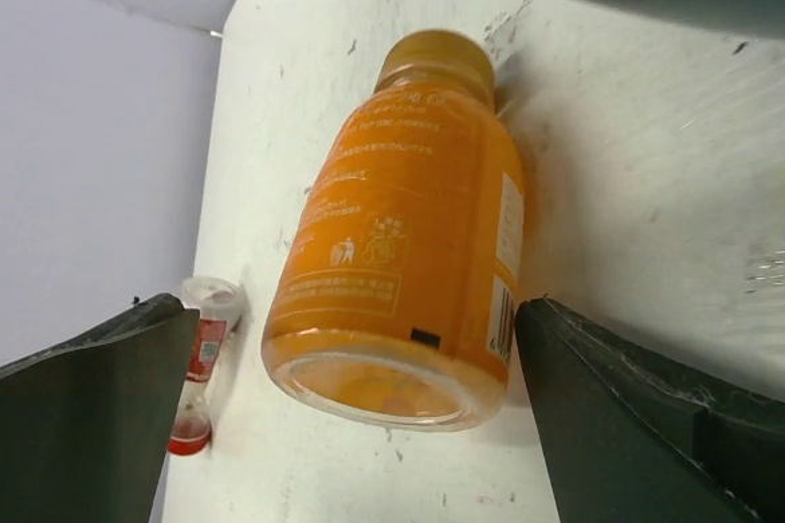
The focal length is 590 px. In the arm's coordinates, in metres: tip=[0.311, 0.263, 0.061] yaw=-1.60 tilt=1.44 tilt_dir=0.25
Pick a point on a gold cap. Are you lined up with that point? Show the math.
Gold cap: at (436, 52)
Going straight down, the gripper lands at: (355, 305)
Error right in the image ≈ 0.009 m
Error up in the image ≈ 0.082 m
Image right, in the arm's axes = (cos(yaw), sin(yaw)) = (cos(-1.60), sin(-1.60)) = (-0.029, -1.000)
Image up, in the arm's axes = (-sin(yaw), cos(yaw)) = (1.000, -0.029)
Move = error right · image right + error up · image up = 0.009 · (-0.029, -1.000) + 0.082 · (1.000, -0.029) = (0.082, -0.011) m
Target = tip + move = (0.311, 0.263) + (0.082, -0.011) = (0.393, 0.252) m
Length of the move = √(0.082² + (-0.011)²) = 0.083 m
Lined up (within 0.02 m)? 0.083 ≥ 0.02, so no
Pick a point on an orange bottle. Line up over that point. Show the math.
Orange bottle: at (389, 327)
Going straight down, the gripper lands at: (355, 305)
Error right in the image ≈ 0.024 m
Error up in the image ≈ -0.011 m
Image right, in the arm's axes = (cos(yaw), sin(yaw)) = (cos(-1.60), sin(-1.60)) = (-0.029, -1.000)
Image up, in the arm's axes = (-sin(yaw), cos(yaw)) = (1.000, -0.029)
Move = error right · image right + error up · image up = 0.024 · (-0.029, -1.000) + (-0.011) · (1.000, -0.029) = (-0.012, -0.024) m
Target = tip + move = (0.311, 0.263) + (-0.012, -0.024) = (0.299, 0.239) m
Length of the move = √((-0.012)² + (-0.024)²) = 0.027 m
Lined up before moving (within 0.02 m)? 0.027 ≥ 0.02, so no
